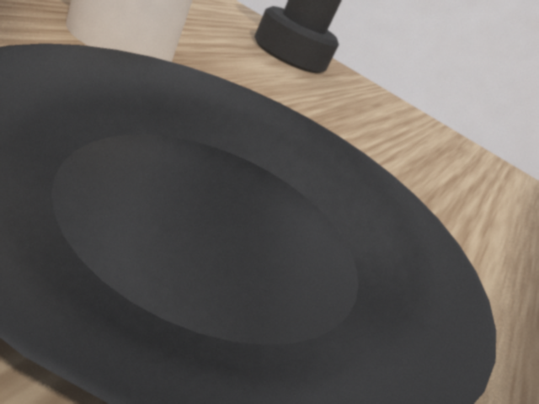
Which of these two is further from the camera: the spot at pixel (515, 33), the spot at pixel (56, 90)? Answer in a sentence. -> The spot at pixel (515, 33) lies farther out.
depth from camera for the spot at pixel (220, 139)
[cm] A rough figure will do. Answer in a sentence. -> It's about 27 centimetres away.
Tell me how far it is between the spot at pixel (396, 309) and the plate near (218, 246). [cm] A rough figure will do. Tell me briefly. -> approx 7 centimetres
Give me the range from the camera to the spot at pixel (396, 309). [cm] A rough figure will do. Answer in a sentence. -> Its depth is about 20 centimetres.
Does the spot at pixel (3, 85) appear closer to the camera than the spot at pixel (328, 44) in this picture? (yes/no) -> Yes
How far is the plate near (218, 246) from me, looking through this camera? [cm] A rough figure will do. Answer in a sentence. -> It's about 20 centimetres away.
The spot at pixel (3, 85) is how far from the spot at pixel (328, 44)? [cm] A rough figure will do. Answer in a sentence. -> I'd say 34 centimetres.
